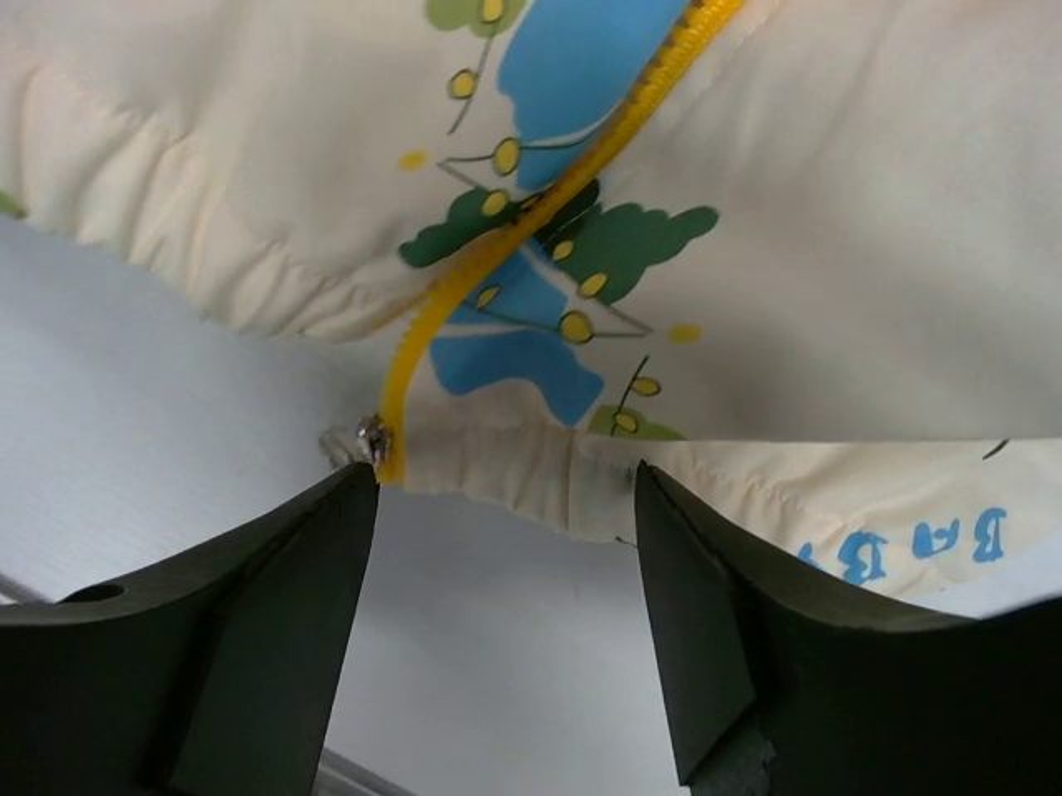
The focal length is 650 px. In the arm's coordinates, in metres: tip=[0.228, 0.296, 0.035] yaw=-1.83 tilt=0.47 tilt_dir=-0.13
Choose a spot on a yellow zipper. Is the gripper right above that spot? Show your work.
Yellow zipper: at (706, 32)
Where the gripper would land: (505, 473)
Gap right in the picture ≈ 0.033 m
Gap up in the picture ≈ 0.089 m
Picture right, in the arm's axes = (cos(yaw), sin(yaw)) = (cos(-1.83), sin(-1.83)) = (-0.256, -0.967)
Picture up, in the arm's axes = (-sin(yaw), cos(yaw)) = (0.967, -0.256)
Move = gap right × picture right + gap up × picture up = 0.033 × (-0.256, -0.967) + 0.089 × (0.967, -0.256) = (0.078, -0.055) m
New position = tip + move = (0.228, 0.296) + (0.078, -0.055) = (0.306, 0.241) m
Length of the move = √(0.078² + (-0.055)²) = 0.095 m
Lined up (within 0.02 m)? 0.095 ≥ 0.02, so no
